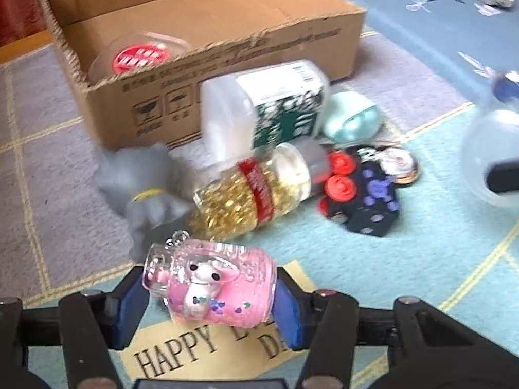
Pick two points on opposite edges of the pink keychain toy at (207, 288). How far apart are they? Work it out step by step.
Real size ≈ 3.0 cm
Endpoints: (201, 320), (218, 242)
Size in the image = √((218 − 201)² + (320 − 242)²) = 80 px
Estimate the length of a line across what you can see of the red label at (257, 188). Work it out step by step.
Real size ≈ 3.9 cm
Endpoints: (247, 159), (268, 220)
Size in the image = √((268 − 247)² + (220 − 159)²) = 65 px
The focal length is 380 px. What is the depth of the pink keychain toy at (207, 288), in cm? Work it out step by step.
Distance from the camera = focal length × real size ÷ size in the image = 380 × 3.0 ÷ 80 = 14.2 cm
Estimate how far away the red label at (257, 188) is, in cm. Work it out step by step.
Distance from the camera = focal length × real size ÷ size in the image = 380 × 3.9 ÷ 65 = 22.8 cm
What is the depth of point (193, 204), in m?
0.217
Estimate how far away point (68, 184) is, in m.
0.275
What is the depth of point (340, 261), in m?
0.234
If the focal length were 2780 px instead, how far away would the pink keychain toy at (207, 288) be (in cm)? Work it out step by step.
Distance from the camera = focal length × real size ÷ size in the image = 2780 × 3.0 ÷ 80 = 104.2 cm
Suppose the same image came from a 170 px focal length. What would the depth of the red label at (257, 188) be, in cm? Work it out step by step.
Distance from the camera = focal length × real size ÷ size in the image = 170 × 3.9 ÷ 65 = 10.2 cm
